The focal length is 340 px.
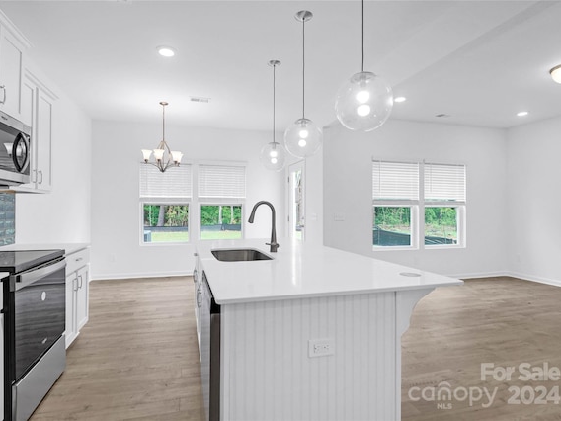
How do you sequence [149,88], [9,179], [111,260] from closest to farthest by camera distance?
[9,179] → [149,88] → [111,260]

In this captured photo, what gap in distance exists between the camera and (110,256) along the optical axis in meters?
5.59

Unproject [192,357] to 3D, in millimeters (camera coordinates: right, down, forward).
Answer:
(-717, 1185, 2715)

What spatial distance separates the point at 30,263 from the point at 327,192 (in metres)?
4.05

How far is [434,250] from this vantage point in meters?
5.92

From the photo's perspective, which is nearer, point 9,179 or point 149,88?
point 9,179

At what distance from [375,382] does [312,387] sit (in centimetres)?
32

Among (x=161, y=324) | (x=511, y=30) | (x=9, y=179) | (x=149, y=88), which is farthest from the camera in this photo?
(x=149, y=88)

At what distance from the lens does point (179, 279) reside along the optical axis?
5667mm

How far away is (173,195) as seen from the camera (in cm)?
596

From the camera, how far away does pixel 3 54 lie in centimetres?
223

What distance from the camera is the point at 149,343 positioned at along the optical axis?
2.98 metres

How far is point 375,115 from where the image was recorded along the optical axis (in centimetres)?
192

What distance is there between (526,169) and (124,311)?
6.63 m

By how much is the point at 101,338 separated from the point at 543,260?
6545 mm

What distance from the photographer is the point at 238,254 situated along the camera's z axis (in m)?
2.93

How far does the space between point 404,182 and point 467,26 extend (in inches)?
131

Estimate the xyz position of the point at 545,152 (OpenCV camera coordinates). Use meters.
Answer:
(4.29, -0.94, 5.68)

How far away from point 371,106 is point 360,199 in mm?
3708

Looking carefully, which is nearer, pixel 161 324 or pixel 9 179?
pixel 9 179

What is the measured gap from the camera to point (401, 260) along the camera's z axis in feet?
18.8

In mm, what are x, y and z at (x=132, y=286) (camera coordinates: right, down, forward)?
(-2273, 1161, 5124)

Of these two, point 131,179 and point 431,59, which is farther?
point 131,179
